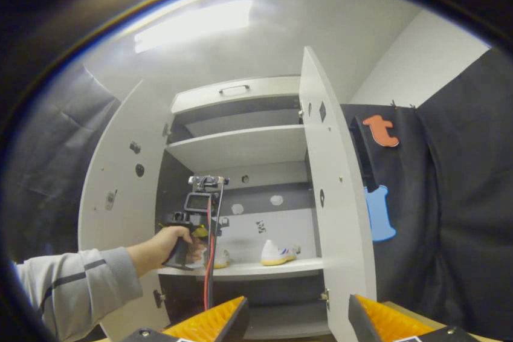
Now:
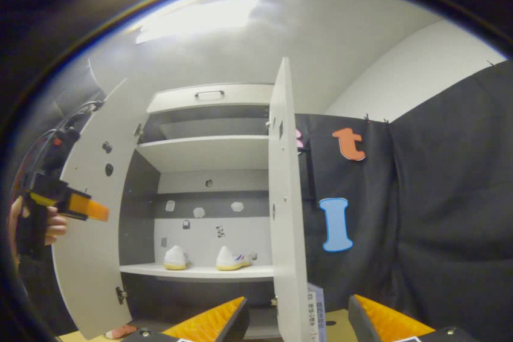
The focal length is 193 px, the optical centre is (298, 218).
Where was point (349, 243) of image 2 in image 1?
[392, 232]
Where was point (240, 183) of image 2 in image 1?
[277, 176]
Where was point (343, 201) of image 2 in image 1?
[383, 189]
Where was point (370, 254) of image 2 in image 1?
[414, 241]
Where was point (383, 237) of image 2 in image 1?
[425, 224]
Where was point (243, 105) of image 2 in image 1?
[271, 97]
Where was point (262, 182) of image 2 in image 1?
[300, 173]
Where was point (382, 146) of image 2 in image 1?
[414, 131]
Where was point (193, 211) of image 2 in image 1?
[231, 208]
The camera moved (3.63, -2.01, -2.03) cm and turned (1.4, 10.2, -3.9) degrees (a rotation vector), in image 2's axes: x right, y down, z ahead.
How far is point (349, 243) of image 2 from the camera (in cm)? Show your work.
Match in image 1: (392, 232)
Lens distortion: too large to triangulate
Depth by eye ≈ 99.2 cm
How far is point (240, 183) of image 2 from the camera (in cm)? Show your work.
Match in image 1: (277, 176)
Lens distortion: too large to triangulate
Depth by eye ≈ 78.9 cm
